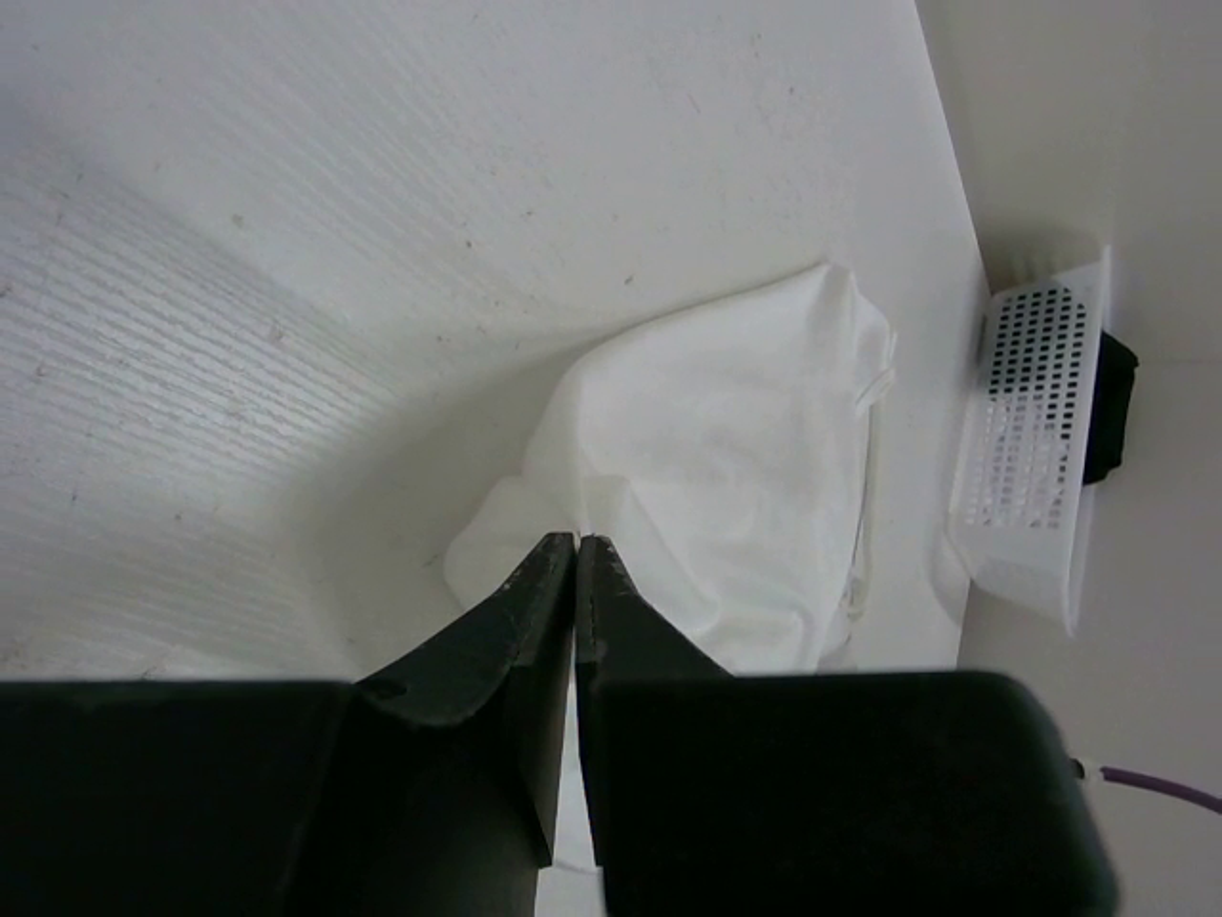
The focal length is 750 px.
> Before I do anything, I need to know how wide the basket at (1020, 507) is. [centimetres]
10.7 cm.
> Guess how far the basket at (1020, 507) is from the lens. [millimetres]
665 mm.
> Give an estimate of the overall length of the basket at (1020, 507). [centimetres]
32.4 cm.
